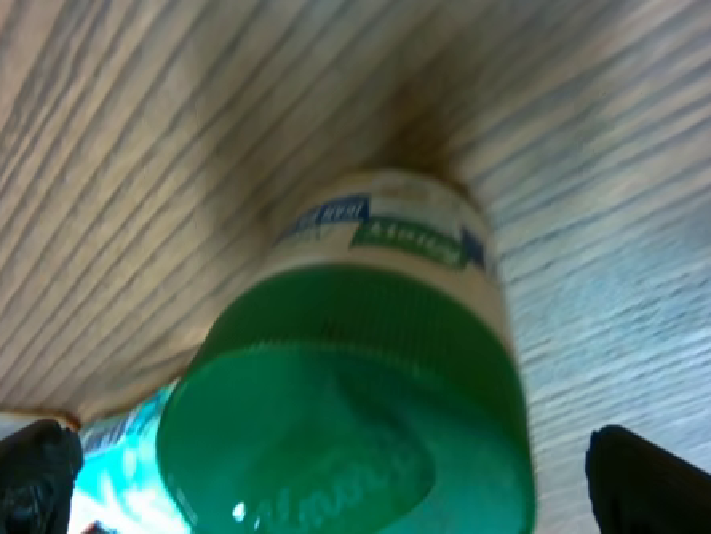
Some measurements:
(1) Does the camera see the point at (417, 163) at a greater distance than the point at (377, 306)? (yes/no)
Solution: yes
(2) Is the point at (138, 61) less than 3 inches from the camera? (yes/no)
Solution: no
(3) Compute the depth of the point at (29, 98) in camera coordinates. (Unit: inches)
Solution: about 6.1 inches
